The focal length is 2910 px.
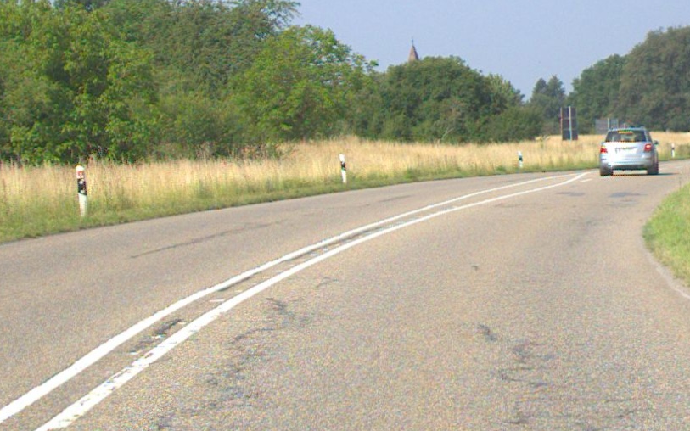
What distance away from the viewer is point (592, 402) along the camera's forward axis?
1579 cm

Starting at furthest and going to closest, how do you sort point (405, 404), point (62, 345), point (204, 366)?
point (62, 345) → point (204, 366) → point (405, 404)

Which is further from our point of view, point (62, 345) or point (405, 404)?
point (62, 345)

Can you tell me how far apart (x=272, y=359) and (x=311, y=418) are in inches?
149

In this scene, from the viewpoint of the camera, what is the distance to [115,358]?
61.5 ft

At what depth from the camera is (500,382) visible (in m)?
16.9

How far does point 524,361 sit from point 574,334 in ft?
8.95

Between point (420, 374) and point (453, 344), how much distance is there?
2264mm

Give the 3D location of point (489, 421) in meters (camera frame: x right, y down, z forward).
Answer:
(0.73, 1.03, 14.70)

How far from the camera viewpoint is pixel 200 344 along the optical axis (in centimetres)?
1964

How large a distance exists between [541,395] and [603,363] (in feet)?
7.69

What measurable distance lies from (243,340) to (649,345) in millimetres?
2838

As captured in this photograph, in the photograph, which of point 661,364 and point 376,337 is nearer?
point 661,364

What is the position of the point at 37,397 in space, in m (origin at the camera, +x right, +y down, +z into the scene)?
(-1.69, 0.99, 16.06)

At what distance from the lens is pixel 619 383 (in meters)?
16.8

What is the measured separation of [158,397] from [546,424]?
2597mm

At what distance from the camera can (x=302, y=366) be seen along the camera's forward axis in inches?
720

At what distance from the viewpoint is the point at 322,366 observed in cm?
1818

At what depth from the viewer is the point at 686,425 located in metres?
14.6

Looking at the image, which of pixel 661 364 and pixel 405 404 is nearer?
pixel 405 404

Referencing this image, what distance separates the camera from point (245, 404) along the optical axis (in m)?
15.7

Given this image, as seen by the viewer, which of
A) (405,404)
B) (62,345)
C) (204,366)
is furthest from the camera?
(62,345)

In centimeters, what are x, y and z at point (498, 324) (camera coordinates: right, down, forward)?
(115, 82, 2186)
